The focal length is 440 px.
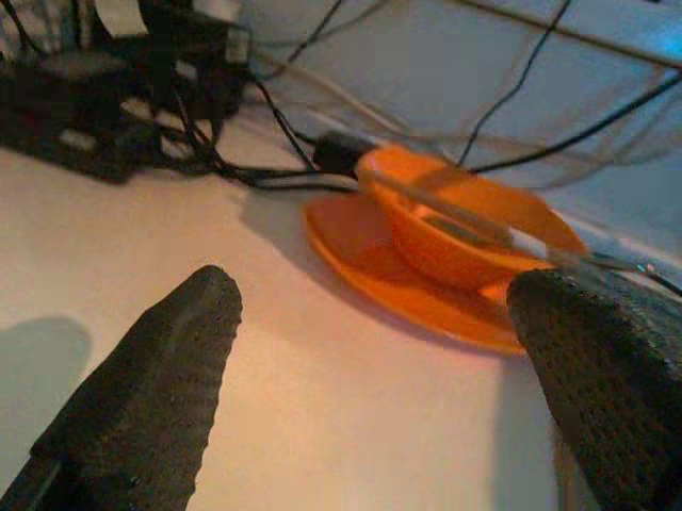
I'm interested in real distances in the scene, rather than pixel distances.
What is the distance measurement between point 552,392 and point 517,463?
5.97 inches

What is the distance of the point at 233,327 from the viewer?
100 millimetres

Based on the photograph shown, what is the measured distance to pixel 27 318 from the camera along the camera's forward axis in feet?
0.670

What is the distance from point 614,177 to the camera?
0.429m

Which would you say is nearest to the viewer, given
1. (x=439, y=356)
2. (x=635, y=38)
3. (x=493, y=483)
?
(x=493, y=483)

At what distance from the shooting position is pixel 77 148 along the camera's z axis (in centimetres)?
31.1

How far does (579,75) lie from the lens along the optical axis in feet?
1.313

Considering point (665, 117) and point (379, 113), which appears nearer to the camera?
point (665, 117)

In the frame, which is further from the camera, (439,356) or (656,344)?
(439,356)

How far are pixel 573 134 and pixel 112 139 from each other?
411 mm

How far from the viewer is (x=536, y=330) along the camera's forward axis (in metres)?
0.091

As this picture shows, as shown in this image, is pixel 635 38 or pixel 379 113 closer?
pixel 635 38

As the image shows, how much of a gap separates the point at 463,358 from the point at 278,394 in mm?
120

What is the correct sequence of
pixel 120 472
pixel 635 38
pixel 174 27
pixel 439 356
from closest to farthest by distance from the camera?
pixel 120 472 < pixel 439 356 < pixel 635 38 < pixel 174 27

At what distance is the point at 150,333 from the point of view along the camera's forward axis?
71mm

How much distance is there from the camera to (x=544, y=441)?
226 millimetres

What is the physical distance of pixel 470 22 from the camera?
1.391 ft

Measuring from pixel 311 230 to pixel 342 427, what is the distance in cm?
14.8

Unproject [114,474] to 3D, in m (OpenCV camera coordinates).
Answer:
(-0.030, 0.029, 0.056)

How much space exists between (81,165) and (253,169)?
0.135 m

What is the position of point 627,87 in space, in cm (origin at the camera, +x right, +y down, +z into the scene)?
(25.6, -15.1, 39.0)

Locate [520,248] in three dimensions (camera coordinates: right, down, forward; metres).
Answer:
(0.110, -0.003, 0.270)

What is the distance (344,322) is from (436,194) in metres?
0.183
